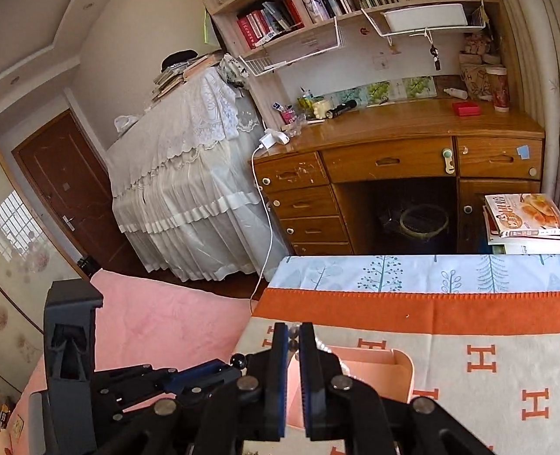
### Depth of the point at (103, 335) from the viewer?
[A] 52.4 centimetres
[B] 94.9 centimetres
[B] 94.9 centimetres

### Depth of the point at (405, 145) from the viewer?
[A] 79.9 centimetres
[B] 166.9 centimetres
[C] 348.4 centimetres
[A] 79.9 centimetres

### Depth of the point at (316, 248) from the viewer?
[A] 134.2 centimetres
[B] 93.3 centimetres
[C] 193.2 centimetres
[A] 134.2 centimetres

